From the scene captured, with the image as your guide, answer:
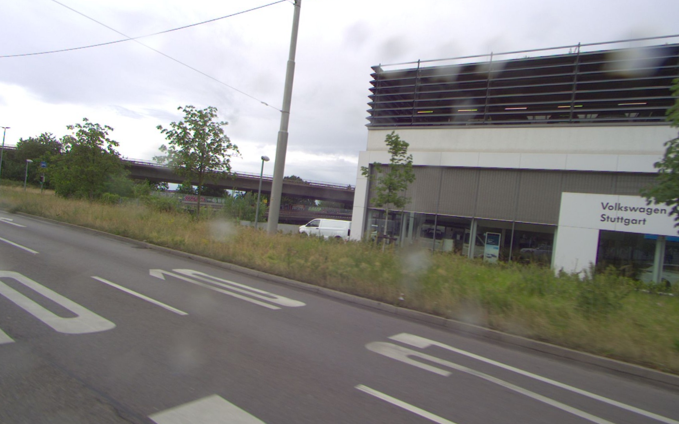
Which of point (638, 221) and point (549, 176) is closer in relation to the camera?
point (638, 221)

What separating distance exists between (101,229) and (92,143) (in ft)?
34.6

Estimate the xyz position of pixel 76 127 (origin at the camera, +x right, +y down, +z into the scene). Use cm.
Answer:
(-1641, -504, 2448)

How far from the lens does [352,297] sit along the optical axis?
822cm

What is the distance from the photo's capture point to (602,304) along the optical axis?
7.17 metres

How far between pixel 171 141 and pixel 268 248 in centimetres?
982

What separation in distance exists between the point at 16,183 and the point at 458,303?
86.0 meters

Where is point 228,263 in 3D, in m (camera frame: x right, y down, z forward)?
(-3.14, 1.40, 10.91)

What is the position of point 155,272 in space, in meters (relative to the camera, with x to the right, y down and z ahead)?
(-4.21, 1.33, 8.83)

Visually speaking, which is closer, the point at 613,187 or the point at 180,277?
the point at 180,277

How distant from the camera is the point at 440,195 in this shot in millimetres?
25126

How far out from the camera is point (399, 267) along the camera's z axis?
10875mm

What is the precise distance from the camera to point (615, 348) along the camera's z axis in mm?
5903

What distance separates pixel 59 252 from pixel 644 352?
1260cm

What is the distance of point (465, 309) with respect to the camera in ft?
24.7

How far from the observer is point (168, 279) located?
807 cm

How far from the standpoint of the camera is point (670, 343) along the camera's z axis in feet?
20.2

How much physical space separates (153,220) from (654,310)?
60.4ft

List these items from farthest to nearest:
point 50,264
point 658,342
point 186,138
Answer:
point 186,138, point 50,264, point 658,342

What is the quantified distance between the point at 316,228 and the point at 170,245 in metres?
17.7

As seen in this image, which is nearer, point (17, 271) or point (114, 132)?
point (17, 271)

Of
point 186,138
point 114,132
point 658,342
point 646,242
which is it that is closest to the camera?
point 658,342

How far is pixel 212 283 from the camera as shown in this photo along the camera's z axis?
8.40 meters
